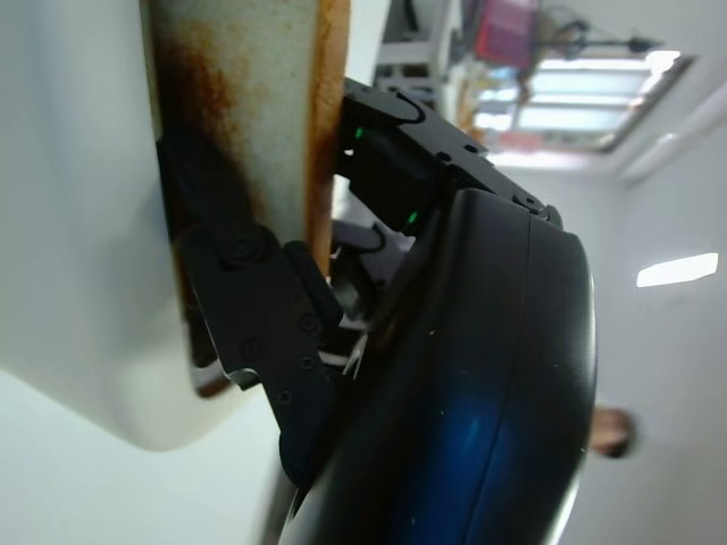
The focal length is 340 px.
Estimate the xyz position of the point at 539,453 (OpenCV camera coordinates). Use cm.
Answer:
(2.8, 2.8, 5.0)

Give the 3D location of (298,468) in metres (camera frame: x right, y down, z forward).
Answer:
(-0.010, 0.037, 0.063)

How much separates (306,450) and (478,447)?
1.24 inches

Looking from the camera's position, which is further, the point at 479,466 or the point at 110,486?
the point at 110,486

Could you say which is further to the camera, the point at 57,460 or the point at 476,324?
the point at 57,460

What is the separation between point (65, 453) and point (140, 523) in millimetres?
137

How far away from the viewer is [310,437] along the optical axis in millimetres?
64

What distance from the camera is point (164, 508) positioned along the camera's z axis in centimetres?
34.1

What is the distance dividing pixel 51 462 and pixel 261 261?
0.900 ft

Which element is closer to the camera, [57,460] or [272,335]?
[272,335]

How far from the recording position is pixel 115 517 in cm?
28.6

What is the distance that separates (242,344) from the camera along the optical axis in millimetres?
71

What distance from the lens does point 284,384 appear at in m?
0.068

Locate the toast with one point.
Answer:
[245,102]

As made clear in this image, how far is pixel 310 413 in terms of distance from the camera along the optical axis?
0.066 m

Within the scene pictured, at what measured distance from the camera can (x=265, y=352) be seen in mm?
70

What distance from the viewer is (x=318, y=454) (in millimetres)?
63

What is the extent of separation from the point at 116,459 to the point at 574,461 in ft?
1.119
